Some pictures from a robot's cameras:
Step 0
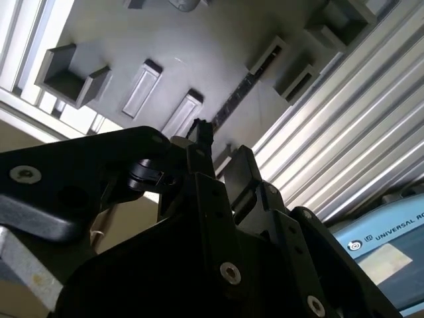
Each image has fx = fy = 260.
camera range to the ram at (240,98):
25.3 centimeters
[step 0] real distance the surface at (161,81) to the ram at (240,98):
7.7 centimeters
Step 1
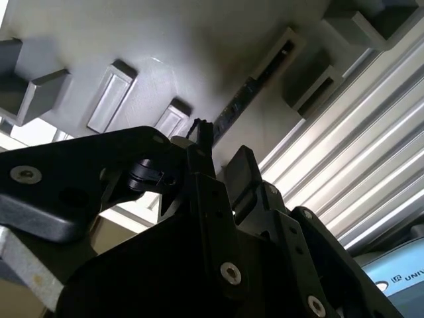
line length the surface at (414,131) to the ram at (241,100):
15.3 centimeters
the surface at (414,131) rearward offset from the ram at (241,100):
3.3 centimeters
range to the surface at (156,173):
10.5 centimeters
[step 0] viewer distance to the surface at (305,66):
24.0 centimeters
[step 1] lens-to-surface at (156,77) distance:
18.7 centimeters
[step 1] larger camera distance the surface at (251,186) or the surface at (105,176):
The surface at (251,186)
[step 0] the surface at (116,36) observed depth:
22.9 centimeters
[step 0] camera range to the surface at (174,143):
11.9 centimeters
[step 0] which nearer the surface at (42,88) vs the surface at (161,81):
The surface at (42,88)
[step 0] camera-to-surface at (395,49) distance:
23.9 centimeters
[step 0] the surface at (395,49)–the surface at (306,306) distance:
26.7 centimeters
